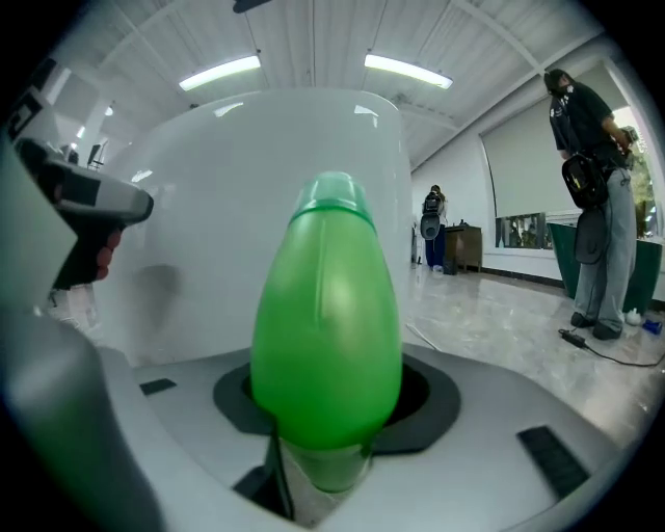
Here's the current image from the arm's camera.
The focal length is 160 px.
How far is the spot at (x=442, y=235) from me, looking through this camera? In meters, please. Tell me briefly.
I'd say 2.32 metres.
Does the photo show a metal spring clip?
no
Between the spot at (x=449, y=151) and the spot at (x=420, y=202), how far is it? In meters, please. Tell me briefly.
~1.56 metres
At what distance from the camera does the bottle appear? In meters, please. Tell me briefly. Write "N/A" for anything that's not in the picture.
0.06 metres, roughly.
